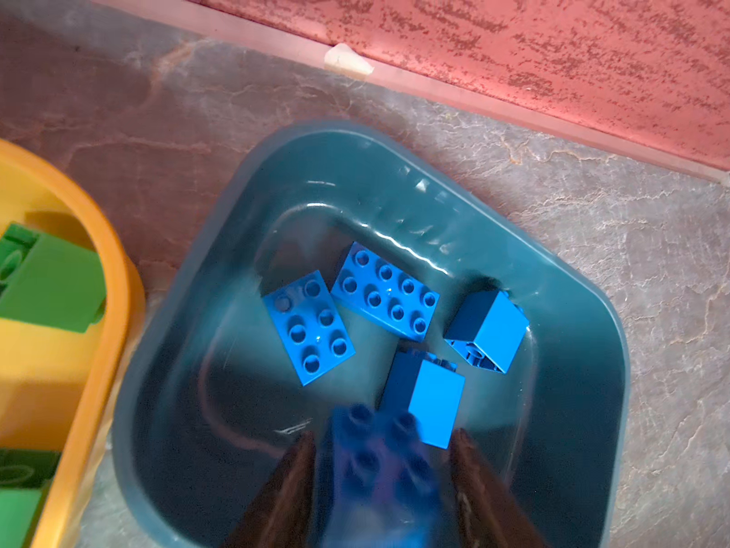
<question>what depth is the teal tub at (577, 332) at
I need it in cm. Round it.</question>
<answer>20 cm</answer>
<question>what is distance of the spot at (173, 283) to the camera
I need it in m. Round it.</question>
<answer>0.11 m</answer>
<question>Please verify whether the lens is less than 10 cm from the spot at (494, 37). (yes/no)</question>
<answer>no</answer>
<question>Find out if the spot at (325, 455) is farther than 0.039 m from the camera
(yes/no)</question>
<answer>yes</answer>
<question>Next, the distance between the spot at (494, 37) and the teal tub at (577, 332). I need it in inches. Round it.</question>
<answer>8 in</answer>
